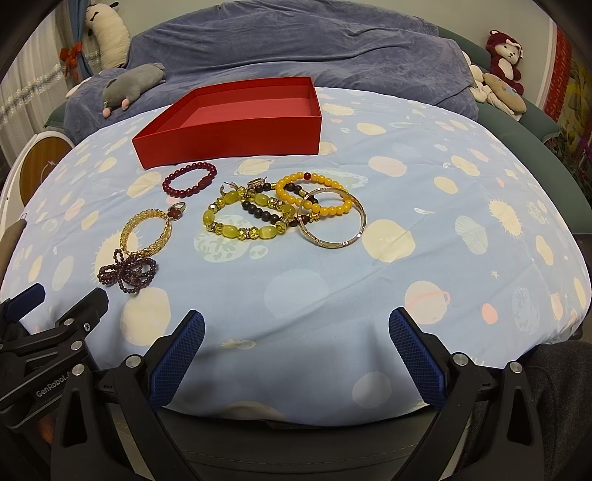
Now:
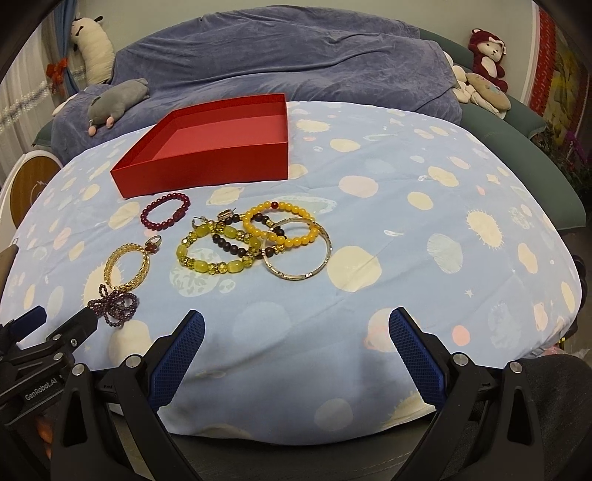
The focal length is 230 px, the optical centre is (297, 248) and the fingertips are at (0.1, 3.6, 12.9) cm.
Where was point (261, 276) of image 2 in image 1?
[296, 243]
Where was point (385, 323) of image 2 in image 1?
[422, 293]
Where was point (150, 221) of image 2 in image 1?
[173, 188]
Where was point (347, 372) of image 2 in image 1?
[385, 344]
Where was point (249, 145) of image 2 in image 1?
[280, 117]
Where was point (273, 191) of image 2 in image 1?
[304, 165]
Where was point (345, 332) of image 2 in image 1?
[383, 302]
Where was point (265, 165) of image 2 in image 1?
[295, 138]
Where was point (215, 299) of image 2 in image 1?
[244, 265]
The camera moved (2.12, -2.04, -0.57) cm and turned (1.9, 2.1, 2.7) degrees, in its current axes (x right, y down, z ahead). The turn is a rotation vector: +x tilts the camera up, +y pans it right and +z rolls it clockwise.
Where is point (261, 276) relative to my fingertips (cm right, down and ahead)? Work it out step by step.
Same point in image 1: (296, 243)
Lens distortion: small
With the camera's turn undone = (296, 243) rotated by (-1.9, -2.1, -2.7) degrees = (288, 251)
Disparity in x = 288 - 261 = 27 px
Pixels from centre = 288 - 297 = -9 px
Depth = (focal length * move right - pixels from centre * move ahead) / disparity = (230 * 2.12 - (-9) * (-0.57)) / 27 = (487.6 - 5.13) / 27 = 482.47 / 27 = 17.9 cm
Right of the camera = (x - centre x) * depth / focal length = (261 - 297) * 17.9 / 230 = -2.8 cm
Down from the camera = (y - centre y) * depth / focal length = (276 - 248) * 17.9 / 230 = 2.2 cm
Offset = (right, down, depth) - fingertips = (-2.8, 2.2, 17.9) - (0.1, 3.6, 12.9) = (-2.9, -1.4, 5.0) cm
Between the fingers? no
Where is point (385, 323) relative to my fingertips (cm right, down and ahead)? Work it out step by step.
Same point in image 1: (422, 293)
Lens distortion: too large to triangulate
Estimated depth ~ 15.5 cm
Right of the camera ~ 6.5 cm
Down from the camera ~ 5.5 cm
Offset = (right, down, depth) - fingertips = (6.5, 5.5, 15.5) - (0.1, 3.6, 12.9) = (6.4, 1.9, 2.6) cm
Between the fingers? no
